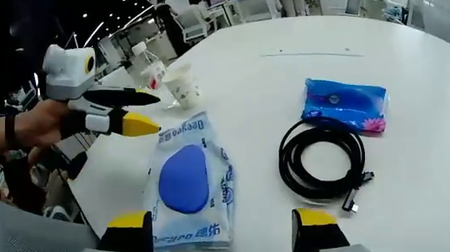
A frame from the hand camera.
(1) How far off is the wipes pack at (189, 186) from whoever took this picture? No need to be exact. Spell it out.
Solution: Twenty-one centimetres
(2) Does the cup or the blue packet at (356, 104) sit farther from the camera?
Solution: The cup
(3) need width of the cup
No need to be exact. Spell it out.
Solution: Five centimetres
